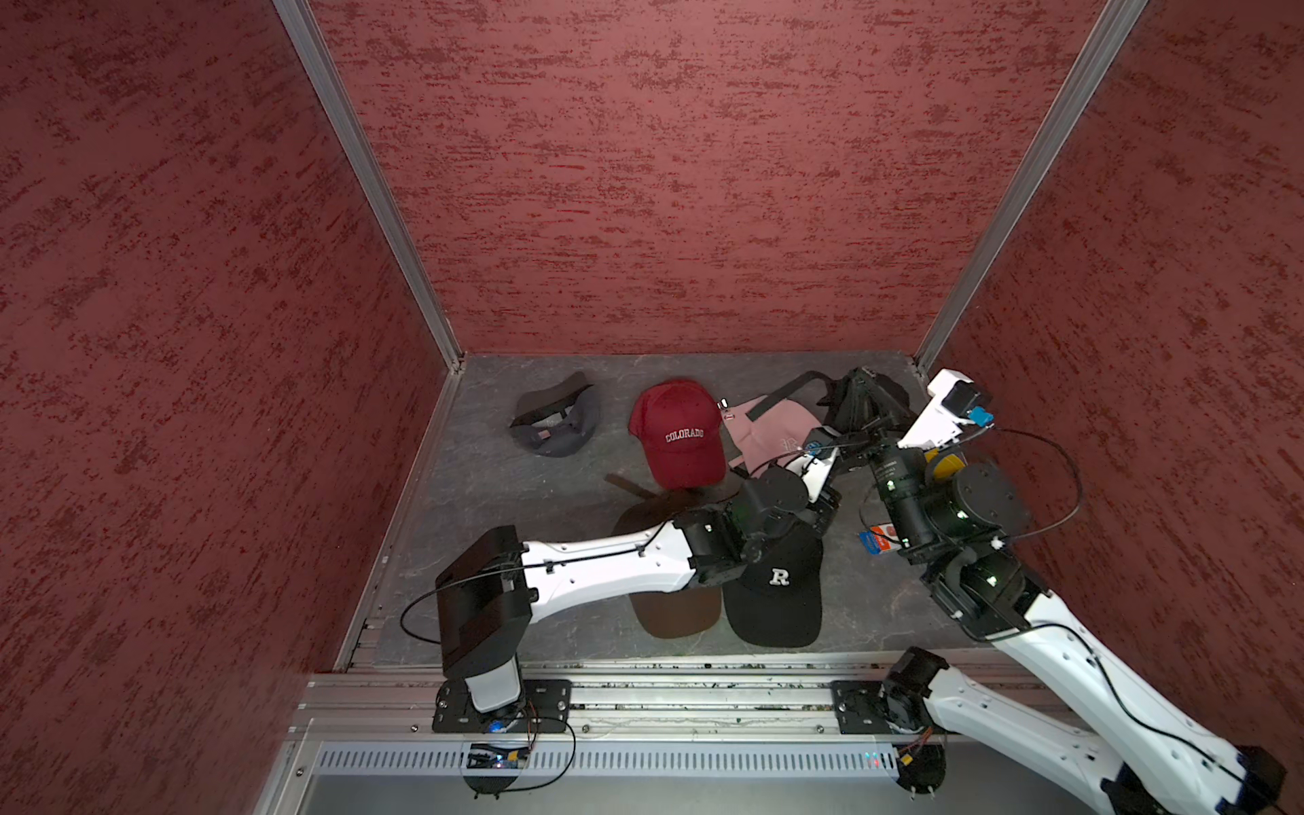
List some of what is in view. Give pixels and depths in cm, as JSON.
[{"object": "black baseball cap letter R", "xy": [778, 600], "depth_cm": 84.8}, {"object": "dark red baseball cap", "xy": [680, 428], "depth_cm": 99.6}, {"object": "grey baseball cap", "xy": [554, 420], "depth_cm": 108.7}, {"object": "aluminium base rail", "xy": [612, 693], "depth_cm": 77.4}]
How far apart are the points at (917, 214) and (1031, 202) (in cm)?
19.2
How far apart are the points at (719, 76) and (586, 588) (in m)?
0.779
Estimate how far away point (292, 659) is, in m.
0.741
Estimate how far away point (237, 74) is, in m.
0.639
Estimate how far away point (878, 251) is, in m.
1.035
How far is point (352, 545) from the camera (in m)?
0.874
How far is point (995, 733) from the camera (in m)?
0.563
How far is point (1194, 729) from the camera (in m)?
0.411
